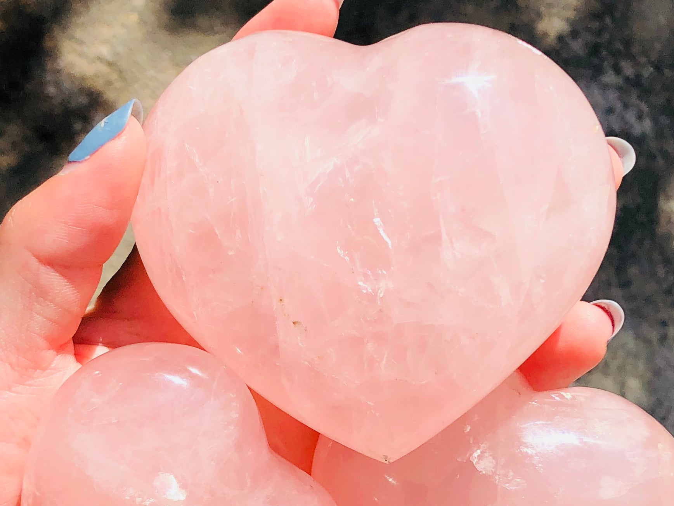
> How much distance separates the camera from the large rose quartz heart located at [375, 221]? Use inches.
about 8.7 in
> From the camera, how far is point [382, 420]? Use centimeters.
about 22.7 cm
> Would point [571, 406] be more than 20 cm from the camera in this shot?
yep
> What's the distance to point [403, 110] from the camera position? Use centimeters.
about 22.2 cm
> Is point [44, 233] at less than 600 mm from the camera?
yep
